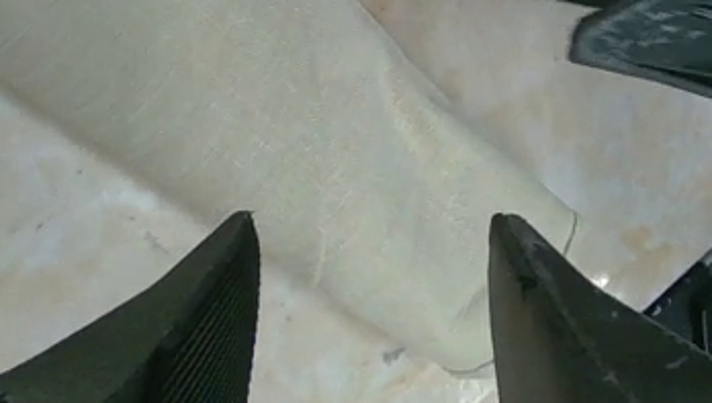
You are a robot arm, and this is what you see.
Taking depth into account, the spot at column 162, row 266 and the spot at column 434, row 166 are 97 millimeters apart.
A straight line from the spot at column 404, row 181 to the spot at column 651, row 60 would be 88 millimeters long.
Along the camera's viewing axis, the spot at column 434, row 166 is 304 millimeters out.
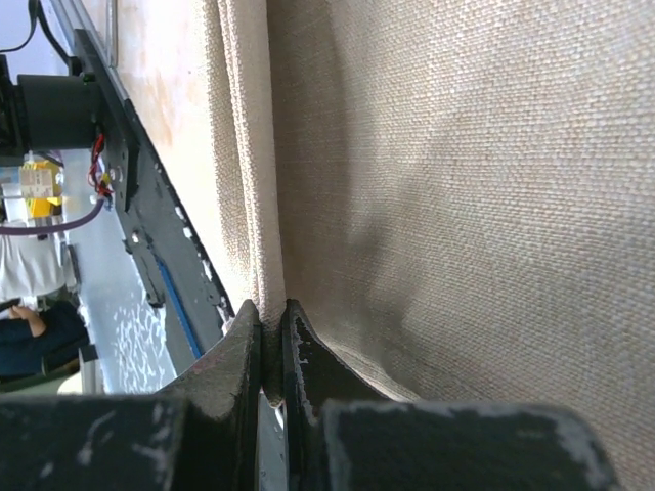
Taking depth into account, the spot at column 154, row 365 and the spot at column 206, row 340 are 135 millimeters apart.
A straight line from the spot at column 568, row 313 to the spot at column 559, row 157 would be 31 millimeters long.
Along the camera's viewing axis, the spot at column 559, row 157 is 88 millimeters out.
